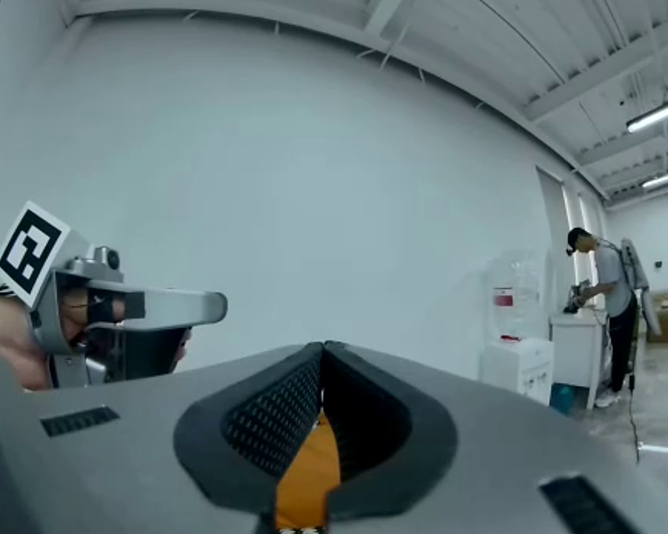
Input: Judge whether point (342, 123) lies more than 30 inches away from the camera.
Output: yes
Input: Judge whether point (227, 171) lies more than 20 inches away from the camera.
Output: yes
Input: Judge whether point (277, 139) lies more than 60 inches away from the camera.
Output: no
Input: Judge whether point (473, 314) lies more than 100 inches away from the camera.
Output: no
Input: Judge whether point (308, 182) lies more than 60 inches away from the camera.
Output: no
